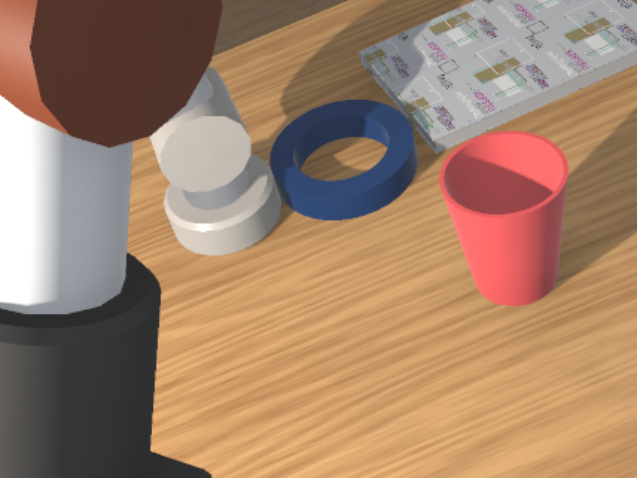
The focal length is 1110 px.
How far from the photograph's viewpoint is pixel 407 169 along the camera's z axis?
855mm

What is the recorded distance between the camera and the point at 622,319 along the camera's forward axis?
0.74 metres

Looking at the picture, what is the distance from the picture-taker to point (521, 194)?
0.77 metres

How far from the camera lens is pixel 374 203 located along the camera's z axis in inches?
33.36

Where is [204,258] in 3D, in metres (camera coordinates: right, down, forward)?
(-0.088, 0.015, 0.856)

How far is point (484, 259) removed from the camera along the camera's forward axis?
73.0cm

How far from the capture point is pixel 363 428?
71.9 centimetres

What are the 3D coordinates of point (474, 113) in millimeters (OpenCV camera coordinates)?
(120, -98, 885)

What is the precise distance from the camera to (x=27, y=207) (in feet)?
0.80

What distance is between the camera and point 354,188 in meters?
0.84
